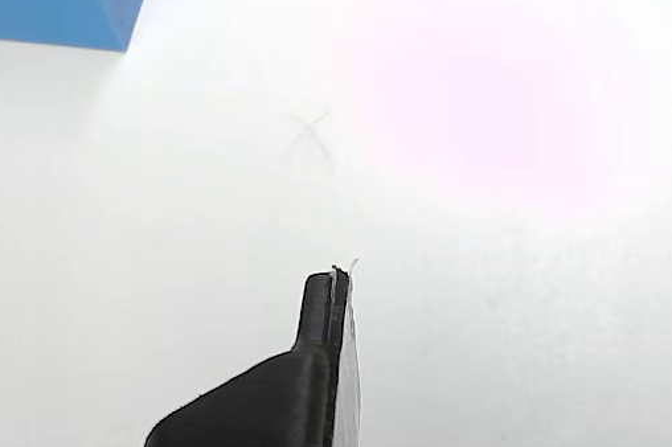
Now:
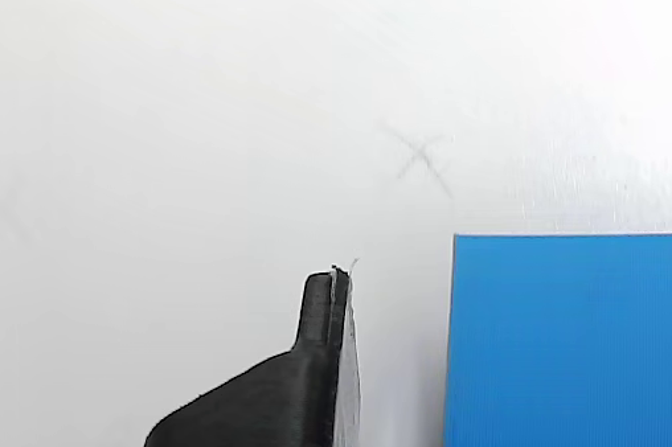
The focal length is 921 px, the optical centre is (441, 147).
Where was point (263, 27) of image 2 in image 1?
out of view
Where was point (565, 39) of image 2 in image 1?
out of view
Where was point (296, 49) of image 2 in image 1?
out of view
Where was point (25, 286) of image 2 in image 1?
out of view
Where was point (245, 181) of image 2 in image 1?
out of view
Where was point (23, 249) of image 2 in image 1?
out of view
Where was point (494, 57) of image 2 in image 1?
out of view
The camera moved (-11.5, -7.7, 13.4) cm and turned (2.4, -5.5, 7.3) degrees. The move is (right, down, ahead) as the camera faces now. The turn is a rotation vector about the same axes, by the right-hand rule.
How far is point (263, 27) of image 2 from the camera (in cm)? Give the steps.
Same point in image 1: out of view, so can't triangulate
Depth ~ 17.4 cm
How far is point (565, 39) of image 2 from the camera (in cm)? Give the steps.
Same point in image 1: out of view, so can't triangulate
Depth ~ 16.7 cm
